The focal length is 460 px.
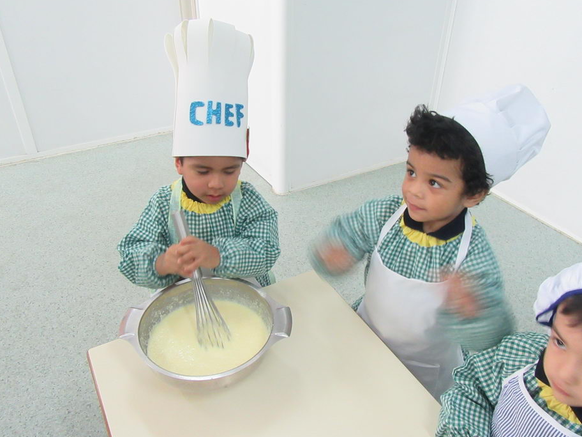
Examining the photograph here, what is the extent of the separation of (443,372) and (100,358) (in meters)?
0.65

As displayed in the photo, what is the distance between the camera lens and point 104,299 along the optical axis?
4.84 feet

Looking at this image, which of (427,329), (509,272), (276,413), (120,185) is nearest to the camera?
(276,413)

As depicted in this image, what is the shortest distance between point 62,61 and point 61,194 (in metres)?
0.65

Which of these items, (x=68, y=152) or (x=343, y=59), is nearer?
(x=343, y=59)

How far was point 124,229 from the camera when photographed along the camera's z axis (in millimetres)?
1792

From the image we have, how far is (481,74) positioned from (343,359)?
65.3 inches

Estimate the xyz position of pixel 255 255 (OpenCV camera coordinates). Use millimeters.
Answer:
(-65, 67, 838)

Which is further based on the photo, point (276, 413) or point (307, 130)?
point (307, 130)

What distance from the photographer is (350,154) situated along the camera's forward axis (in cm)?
210

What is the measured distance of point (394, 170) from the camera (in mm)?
2232

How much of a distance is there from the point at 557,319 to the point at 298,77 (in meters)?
1.40

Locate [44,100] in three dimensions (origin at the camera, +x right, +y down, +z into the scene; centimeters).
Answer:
(-117, -56, 218)

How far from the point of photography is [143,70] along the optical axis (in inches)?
93.3

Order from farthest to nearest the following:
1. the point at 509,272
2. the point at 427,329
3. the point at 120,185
the point at 120,185, the point at 509,272, the point at 427,329

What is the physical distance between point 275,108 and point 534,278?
1130 mm

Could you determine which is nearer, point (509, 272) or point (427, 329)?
point (427, 329)

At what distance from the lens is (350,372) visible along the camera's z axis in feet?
2.25

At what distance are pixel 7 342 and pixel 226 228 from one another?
0.89m

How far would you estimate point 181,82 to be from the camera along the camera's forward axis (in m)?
0.74

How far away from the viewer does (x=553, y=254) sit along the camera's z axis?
1.71 metres

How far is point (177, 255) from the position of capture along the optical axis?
71cm

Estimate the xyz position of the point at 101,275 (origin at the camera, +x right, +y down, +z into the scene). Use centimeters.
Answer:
(-65, 20, 157)
